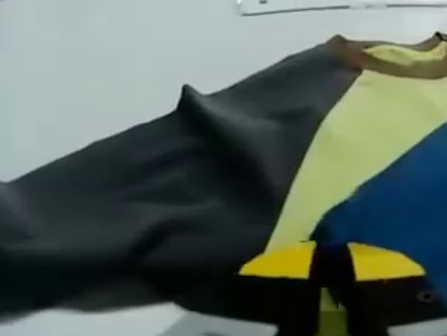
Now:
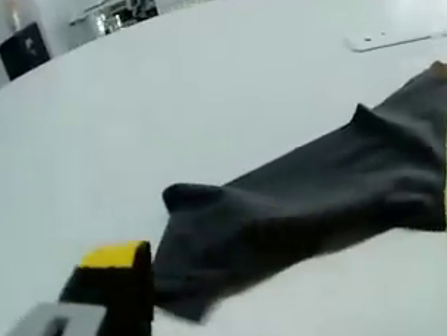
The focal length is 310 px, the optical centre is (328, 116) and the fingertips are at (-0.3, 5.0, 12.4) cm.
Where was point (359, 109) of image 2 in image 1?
[185, 94]
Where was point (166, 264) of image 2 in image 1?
out of view
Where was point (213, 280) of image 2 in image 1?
out of view
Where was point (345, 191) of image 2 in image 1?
[105, 224]
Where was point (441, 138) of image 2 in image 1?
[293, 156]
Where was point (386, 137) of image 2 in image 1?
[208, 141]
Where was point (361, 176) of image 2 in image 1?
[136, 206]
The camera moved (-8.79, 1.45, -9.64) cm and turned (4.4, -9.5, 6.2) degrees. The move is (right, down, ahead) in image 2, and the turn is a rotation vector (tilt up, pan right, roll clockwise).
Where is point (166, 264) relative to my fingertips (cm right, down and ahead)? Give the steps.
Same point in image 1: out of view, so can't triangulate
Depth by eye ~ 17.1 cm
Right of the camera ~ -10.9 cm
Down from the camera ~ 10.0 cm
Offset = (right, down, depth) - fingertips = (-10.9, 10.0, 17.1) - (-0.3, 5.0, 12.4) = (-10.6, 5.0, 4.7) cm
If I closed now, would that point be between the fingertips? no
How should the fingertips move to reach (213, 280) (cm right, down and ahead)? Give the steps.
Same point in image 1: out of view, so can't triangulate
Depth by eye ~ 16.8 cm
Right of the camera ~ -7.3 cm
Down from the camera ~ 10.5 cm
Offset = (right, down, depth) - fingertips = (-7.3, 10.5, 16.8) - (-0.3, 5.0, 12.4) = (-7.0, 5.5, 4.4) cm
If I closed now, would that point be between the fingertips? no
